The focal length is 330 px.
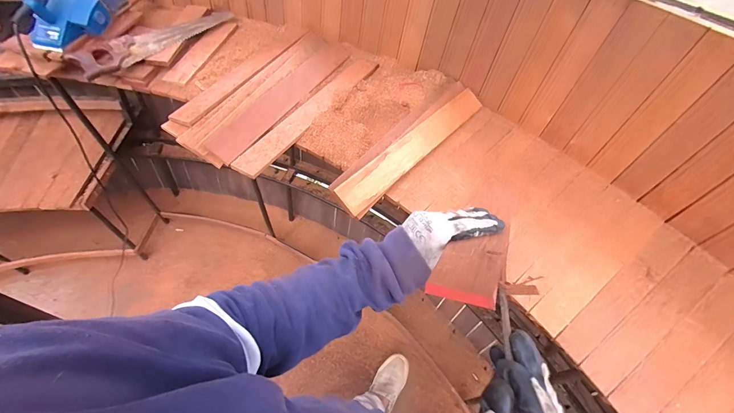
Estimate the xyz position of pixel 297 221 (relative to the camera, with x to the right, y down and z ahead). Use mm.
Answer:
(-338, 74, 1619)

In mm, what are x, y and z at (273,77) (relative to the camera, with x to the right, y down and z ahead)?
(-237, -327, 841)

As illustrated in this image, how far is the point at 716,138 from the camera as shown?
2.016 ft

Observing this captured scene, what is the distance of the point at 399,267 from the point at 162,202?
158.8 centimetres

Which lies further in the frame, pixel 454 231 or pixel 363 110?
pixel 363 110

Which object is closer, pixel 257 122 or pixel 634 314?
pixel 634 314

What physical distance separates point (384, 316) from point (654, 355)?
900mm

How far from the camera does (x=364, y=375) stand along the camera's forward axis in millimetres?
1247

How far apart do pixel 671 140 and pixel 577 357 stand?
479 mm

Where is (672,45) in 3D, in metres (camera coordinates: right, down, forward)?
(0.559, -0.294, 0.608)

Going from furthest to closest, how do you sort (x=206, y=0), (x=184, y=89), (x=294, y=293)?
(x=206, y=0)
(x=184, y=89)
(x=294, y=293)

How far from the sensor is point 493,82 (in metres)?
0.864

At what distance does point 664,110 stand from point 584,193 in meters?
0.206

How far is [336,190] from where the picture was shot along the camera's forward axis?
62.9 cm

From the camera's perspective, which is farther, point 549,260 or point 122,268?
point 122,268

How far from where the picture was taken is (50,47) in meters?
0.805

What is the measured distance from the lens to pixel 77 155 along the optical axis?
115.4cm

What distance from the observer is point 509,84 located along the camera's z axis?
84.2cm

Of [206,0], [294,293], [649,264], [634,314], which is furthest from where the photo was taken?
[206,0]

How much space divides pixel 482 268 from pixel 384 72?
76.4cm

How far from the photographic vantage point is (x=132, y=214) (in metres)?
1.507

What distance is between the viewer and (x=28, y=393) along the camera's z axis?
0.477ft

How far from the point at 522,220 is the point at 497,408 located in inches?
20.26
